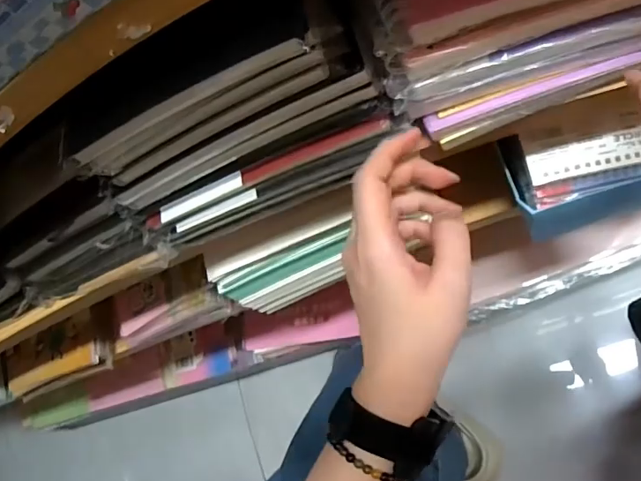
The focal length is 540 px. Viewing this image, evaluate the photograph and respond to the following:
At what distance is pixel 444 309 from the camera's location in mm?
261

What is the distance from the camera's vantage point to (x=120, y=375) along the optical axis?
0.825 meters

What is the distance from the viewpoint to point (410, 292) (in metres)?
0.260

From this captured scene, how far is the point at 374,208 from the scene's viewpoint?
0.869ft

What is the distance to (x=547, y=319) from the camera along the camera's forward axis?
0.733m

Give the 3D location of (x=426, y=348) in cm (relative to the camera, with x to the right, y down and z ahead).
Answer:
(5.3, 5.5, 26.6)

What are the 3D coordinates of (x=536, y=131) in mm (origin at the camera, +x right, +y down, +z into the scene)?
(157, -84, 376)

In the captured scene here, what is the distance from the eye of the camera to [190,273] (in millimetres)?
502

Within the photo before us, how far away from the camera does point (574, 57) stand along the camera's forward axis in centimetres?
26.8

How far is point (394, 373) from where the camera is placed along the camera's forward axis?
0.270 metres

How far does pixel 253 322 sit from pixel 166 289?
0.231m

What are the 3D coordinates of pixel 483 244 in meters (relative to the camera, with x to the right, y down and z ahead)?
(0.189, 0.004, 0.612)

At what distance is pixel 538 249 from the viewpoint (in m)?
0.623
